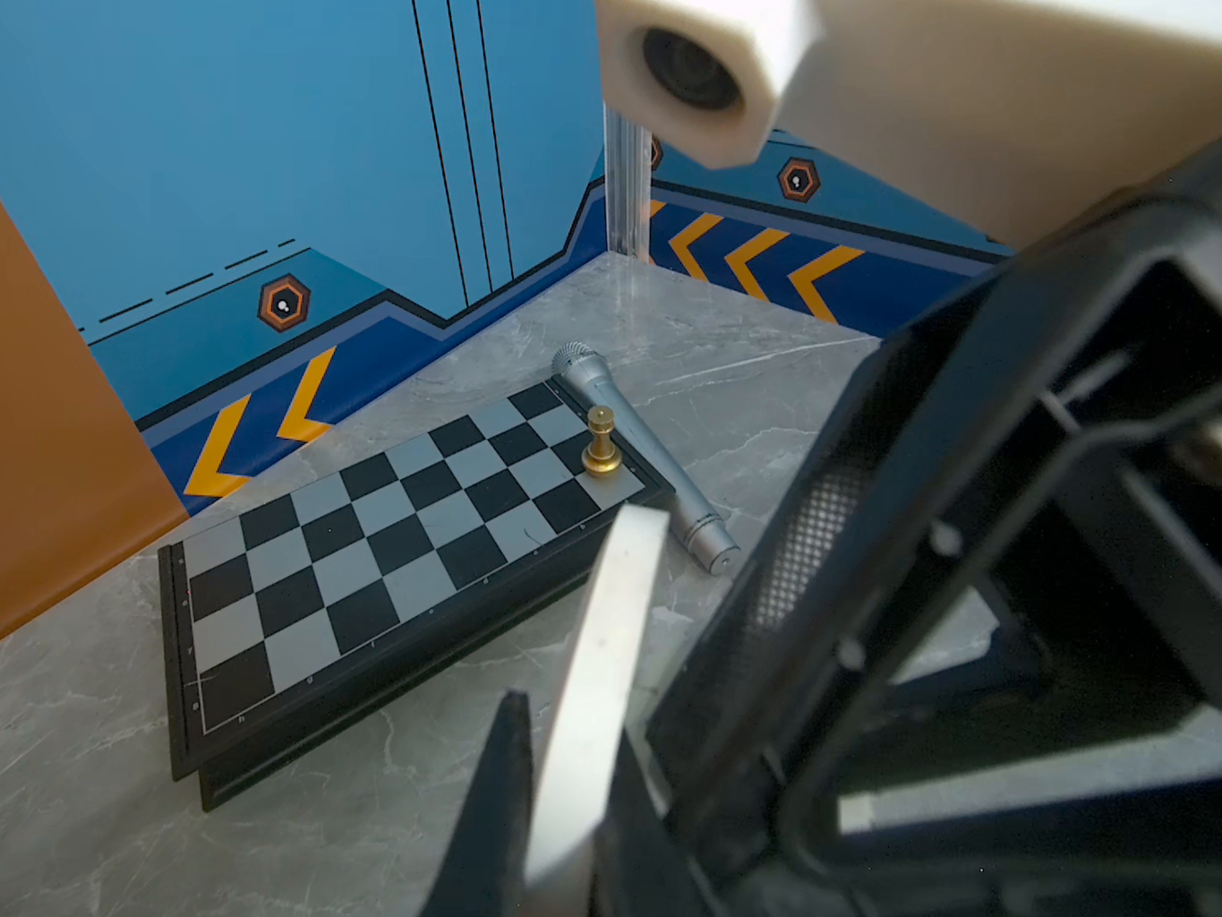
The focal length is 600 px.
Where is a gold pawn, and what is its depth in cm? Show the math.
Location: (600, 442)
Opposite edges: (602, 406), (602, 477)
Span in the image = 477 − 406 = 71 px
Real span ≈ 5.1 cm
Distance = focal length × real span / span in the image = 600 × 5.1 / 71 = 43.1 cm
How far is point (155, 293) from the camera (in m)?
0.44
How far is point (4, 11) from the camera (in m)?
0.33
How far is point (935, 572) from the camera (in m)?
0.07
